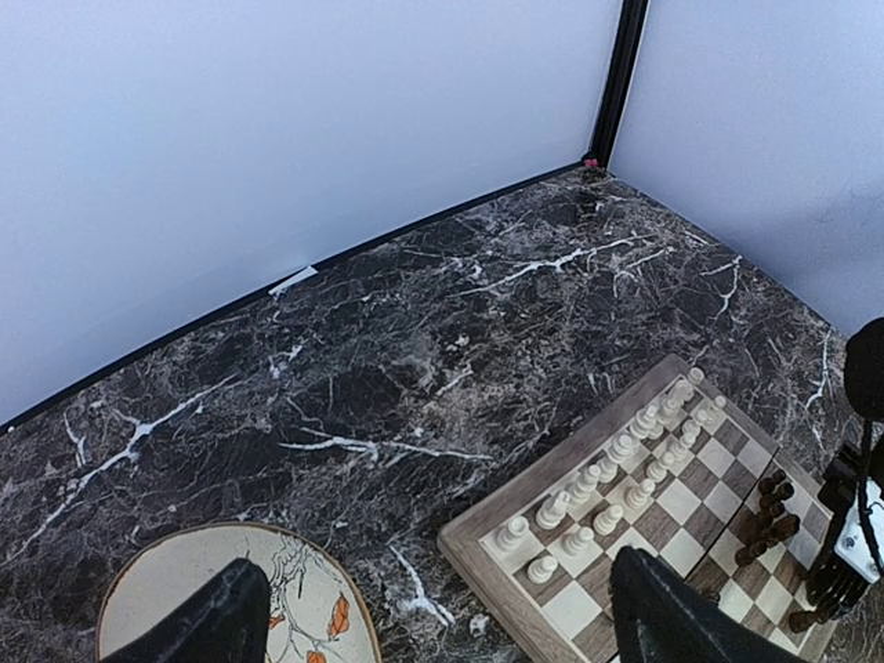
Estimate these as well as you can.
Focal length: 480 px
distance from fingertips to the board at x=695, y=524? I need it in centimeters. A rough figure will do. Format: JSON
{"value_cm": 30}

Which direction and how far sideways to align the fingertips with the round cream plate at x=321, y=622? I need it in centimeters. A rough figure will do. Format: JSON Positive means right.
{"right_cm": -7}

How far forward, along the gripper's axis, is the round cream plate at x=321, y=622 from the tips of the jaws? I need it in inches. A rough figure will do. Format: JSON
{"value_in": 4}

